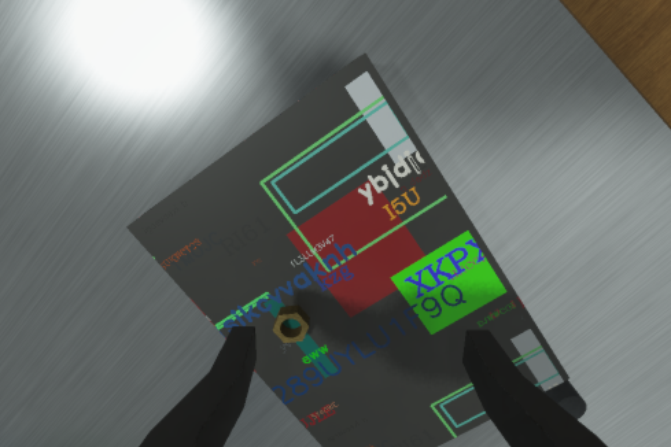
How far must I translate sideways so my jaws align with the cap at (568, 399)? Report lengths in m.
right by 0.127 metres
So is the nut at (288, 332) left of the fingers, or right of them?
left
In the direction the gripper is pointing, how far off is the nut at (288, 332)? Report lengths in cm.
4.1 centimetres
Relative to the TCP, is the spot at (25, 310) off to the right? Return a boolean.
false
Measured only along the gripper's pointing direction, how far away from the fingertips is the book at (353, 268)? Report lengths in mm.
45 millimetres
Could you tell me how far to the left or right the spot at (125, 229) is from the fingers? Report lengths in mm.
left by 128 millimetres
